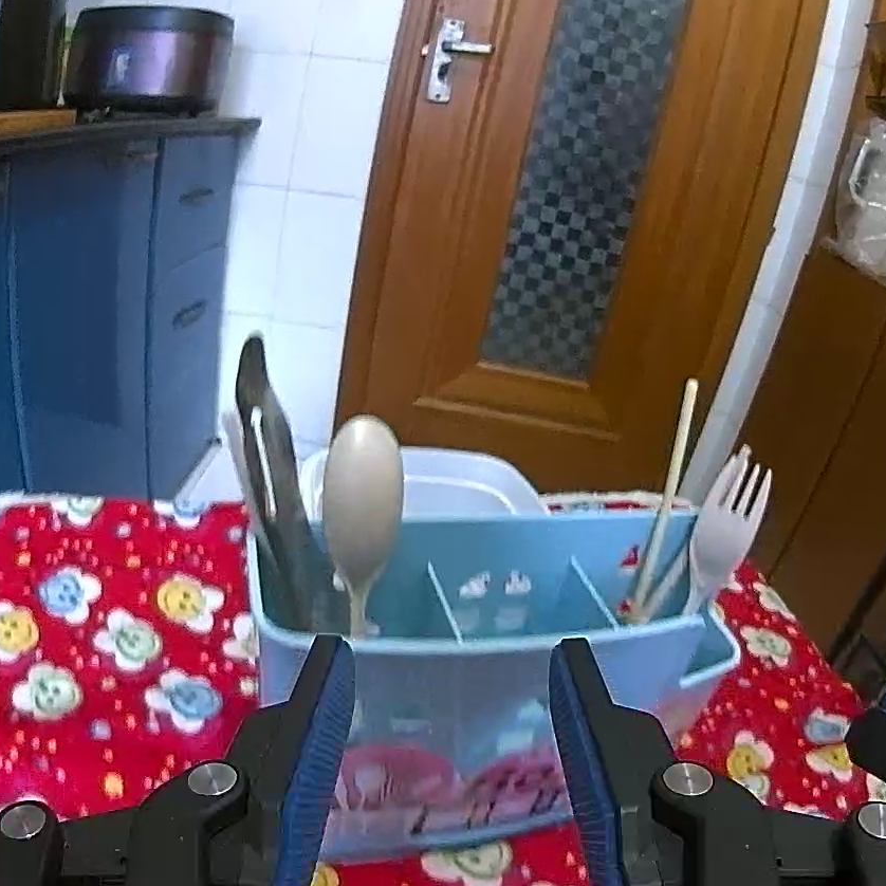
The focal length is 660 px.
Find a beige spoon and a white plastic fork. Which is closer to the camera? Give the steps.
Beige spoon: pixel (363, 502), depth ≈ 21.2 cm
White plastic fork: pixel (725, 523), depth ≈ 25.9 cm
Compare the depths: 21.2 < 25.9
Answer: beige spoon
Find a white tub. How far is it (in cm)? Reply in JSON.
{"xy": [450, 486], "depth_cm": 38.7}
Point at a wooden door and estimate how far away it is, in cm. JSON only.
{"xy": [577, 132], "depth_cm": 117.5}
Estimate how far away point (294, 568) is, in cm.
20.6
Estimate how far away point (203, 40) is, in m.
0.88
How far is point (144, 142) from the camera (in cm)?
78.1
